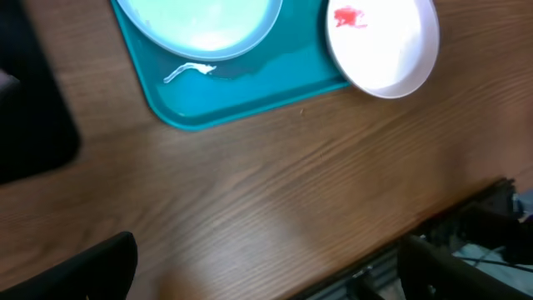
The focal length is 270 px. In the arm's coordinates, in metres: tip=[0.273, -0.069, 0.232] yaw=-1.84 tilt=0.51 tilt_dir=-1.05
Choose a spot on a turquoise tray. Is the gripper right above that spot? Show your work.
Turquoise tray: at (286, 72)
Going straight down, the gripper lands at: (191, 158)
Error right in the picture: about 0.118 m
Error up in the picture: about 0.108 m
Picture right, in the arm's axes = (cos(yaw), sin(yaw)) = (cos(-1.84), sin(-1.84)) = (-0.266, -0.964)
Picture up, in the arm's axes = (-sin(yaw), cos(yaw)) = (0.964, -0.266)
Move = error right * picture right + error up * picture up = 0.118 * (-0.266, -0.964) + 0.108 * (0.964, -0.266) = (0.073, -0.142) m
New position = tip + move = (0.273, -0.069) + (0.073, -0.142) = (0.346, -0.211) m
Distance to move = sqrt(0.073^2 + (-0.142)^2) = 0.160 m
Lined up (within 0.02 m)? 0.160 >= 0.02, so no
